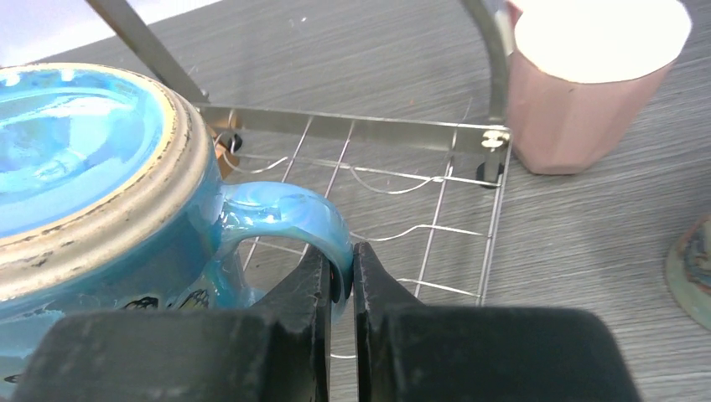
Q1. Estimate, in the real 3D scene, the distance from the pink cup @ <578, 117> to the blue mug @ <84, 167>. (Unit: mm)
A1. ~236 mm

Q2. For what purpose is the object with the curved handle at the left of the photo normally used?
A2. Holding drinks

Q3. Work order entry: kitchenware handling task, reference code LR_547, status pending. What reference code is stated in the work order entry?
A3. LR_547

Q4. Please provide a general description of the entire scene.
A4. A dark gripper is positioned at the handle of a glossy blue mug on the left. Behind it, a metal wire rack stands on a grey surface with a wood-like grain. A pink cup is at the upper right, and part of another rounded object is visible at the right edge.

Q5. Check which of the blue mug @ <84, 167> and the pink cup @ <578, 117> is farther from the camera.
A5. The pink cup

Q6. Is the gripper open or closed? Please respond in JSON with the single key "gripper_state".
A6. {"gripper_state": "closed"}

